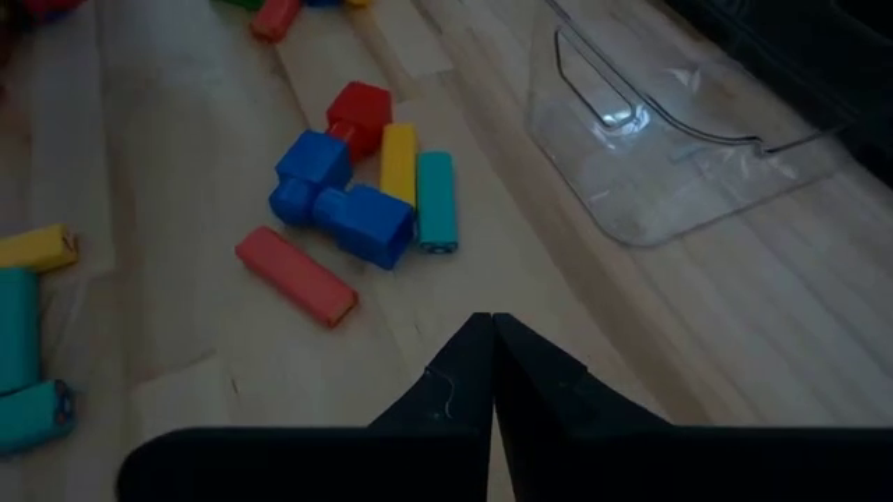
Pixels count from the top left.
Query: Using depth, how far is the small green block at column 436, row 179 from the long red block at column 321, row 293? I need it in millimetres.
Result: Looks like 107 millimetres.
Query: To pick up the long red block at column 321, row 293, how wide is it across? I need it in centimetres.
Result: The long red block at column 321, row 293: about 2.5 centimetres.
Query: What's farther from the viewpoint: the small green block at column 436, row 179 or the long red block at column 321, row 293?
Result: It's the small green block.
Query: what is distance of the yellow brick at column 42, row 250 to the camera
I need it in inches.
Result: It's roughly 10.1 inches from the lens.
